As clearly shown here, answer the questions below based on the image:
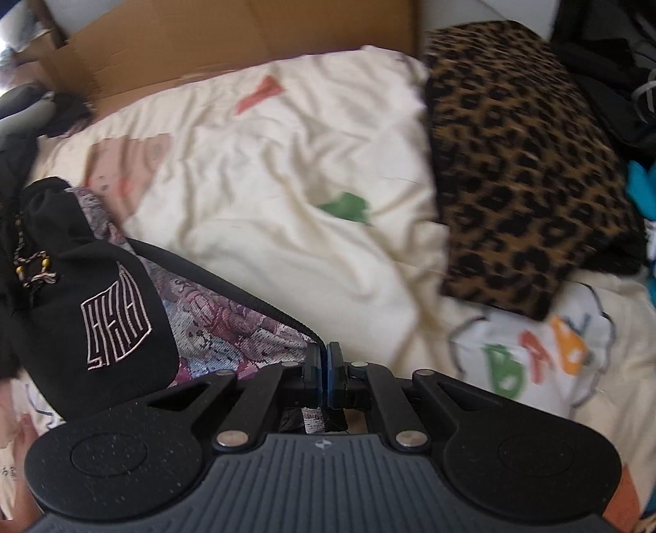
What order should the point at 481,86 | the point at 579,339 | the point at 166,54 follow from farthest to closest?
the point at 166,54, the point at 481,86, the point at 579,339

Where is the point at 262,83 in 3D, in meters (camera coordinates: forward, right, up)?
(0.377, -0.097, 0.291)

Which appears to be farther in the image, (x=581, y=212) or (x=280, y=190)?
(x=280, y=190)

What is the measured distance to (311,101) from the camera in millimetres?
341

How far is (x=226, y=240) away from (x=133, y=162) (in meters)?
0.244

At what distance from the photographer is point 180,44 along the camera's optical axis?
1.345 ft

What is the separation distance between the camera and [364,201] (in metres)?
0.274

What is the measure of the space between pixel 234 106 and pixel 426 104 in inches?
10.19

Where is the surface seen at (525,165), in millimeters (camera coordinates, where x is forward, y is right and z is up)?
(205, 166, 96)

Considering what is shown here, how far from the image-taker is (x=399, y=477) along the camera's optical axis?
1.83 inches

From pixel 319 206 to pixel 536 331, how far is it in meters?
0.220

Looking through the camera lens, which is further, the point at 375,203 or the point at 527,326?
the point at 375,203

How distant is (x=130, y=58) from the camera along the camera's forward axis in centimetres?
43.9

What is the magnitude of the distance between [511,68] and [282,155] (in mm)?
272

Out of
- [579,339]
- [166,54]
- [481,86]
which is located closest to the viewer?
[579,339]

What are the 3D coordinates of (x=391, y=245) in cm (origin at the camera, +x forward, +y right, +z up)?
(25.0, 5.3, 2.8)

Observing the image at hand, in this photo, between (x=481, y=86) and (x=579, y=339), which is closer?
(x=579, y=339)

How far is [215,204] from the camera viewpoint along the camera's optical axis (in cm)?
30.0

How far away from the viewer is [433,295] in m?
0.229

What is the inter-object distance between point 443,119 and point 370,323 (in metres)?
0.189

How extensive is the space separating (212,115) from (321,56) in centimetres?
18.4

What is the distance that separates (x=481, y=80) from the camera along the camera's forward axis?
222mm

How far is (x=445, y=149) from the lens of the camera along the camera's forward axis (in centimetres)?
23.2
